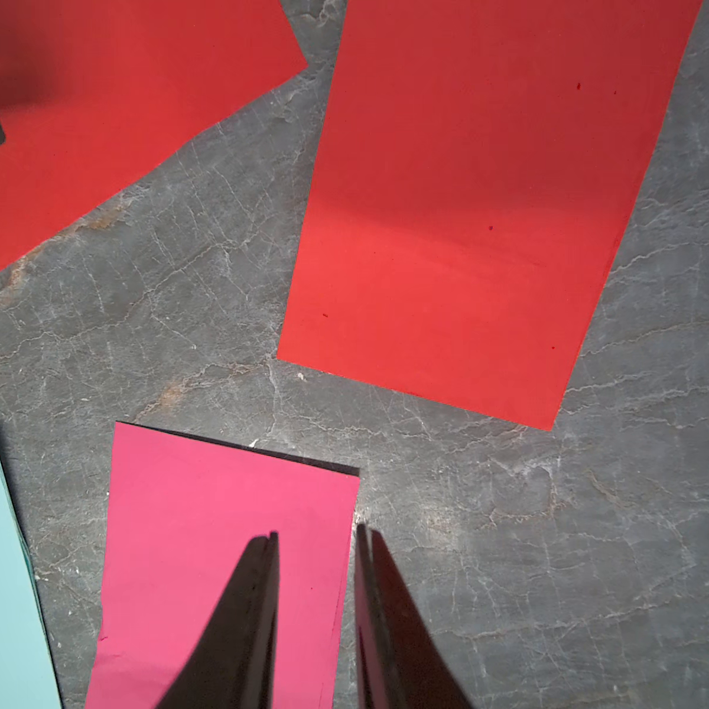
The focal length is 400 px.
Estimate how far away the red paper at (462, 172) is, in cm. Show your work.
Physical span ≈ 15.6 cm
Edges: (322, 135), (628, 216)
Span in the image = √((628 − 322)² + (216 − 135)²) = 317 px
Distance = focal length × physical span / span in the image = 400 × 15.6 / 317 = 19.7 cm
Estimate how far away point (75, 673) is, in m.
0.269
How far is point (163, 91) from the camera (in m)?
0.210
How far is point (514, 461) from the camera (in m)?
0.217
